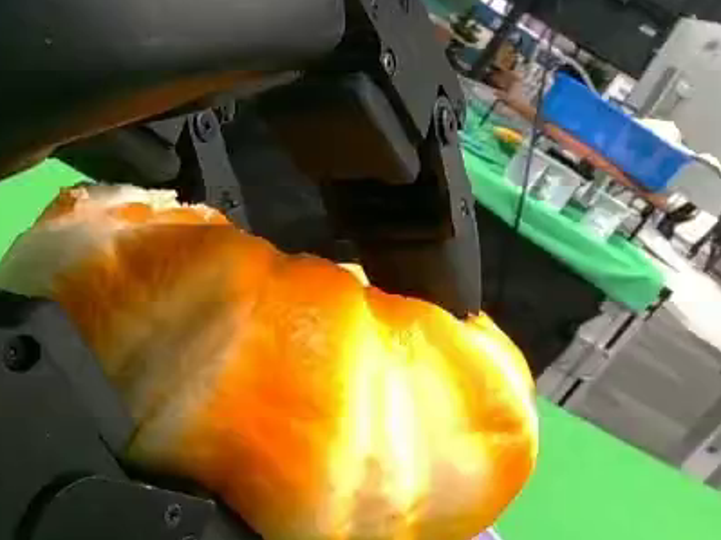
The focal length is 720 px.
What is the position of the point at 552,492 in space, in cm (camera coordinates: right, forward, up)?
(12.5, 47.1, -14.6)

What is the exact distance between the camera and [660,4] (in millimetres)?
2181

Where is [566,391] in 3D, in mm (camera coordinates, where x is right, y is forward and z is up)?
(324, 1129, -191)

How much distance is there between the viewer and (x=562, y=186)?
1.041m

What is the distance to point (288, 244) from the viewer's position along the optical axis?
976mm

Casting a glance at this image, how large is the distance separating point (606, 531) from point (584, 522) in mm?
19

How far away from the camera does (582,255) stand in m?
1.018

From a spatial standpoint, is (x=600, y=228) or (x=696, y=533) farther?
(x=600, y=228)

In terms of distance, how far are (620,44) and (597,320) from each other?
1549 millimetres

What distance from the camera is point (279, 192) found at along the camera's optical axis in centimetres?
95.2

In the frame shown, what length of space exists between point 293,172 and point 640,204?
56.0 cm

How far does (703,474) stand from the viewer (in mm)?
1280

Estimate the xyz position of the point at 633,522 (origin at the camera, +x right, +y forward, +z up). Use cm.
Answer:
(19.0, 49.9, -17.7)

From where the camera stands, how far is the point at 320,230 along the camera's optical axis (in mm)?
969

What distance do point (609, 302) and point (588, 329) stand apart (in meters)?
0.053

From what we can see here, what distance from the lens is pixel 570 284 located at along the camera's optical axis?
104.5 cm

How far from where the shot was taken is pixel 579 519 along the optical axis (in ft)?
1.508

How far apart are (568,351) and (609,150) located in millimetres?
313

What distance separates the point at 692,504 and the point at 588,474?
0.132m
